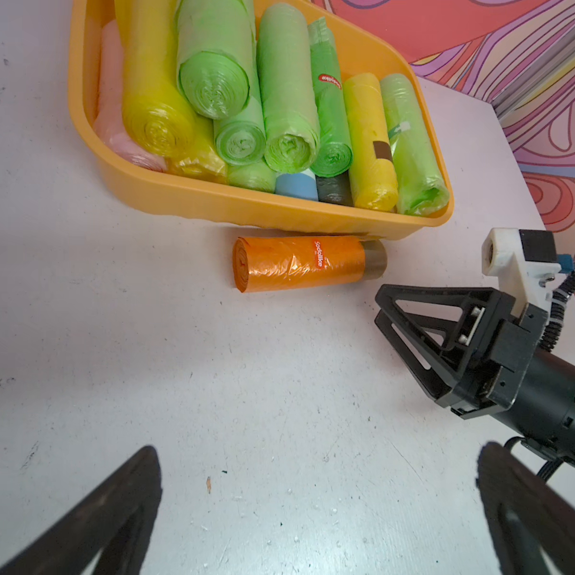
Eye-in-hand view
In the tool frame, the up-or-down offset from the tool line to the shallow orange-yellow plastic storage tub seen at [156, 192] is 40 millimeters up.
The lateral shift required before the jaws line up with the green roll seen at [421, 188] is 104 millimeters right.
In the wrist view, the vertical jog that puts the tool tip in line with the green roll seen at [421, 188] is 23 millimeters up.
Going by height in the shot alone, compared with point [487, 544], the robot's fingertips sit higher.
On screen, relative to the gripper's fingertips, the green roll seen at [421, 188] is higher.
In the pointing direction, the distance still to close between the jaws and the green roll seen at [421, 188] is 258 millimeters.
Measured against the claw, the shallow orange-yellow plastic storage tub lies left.
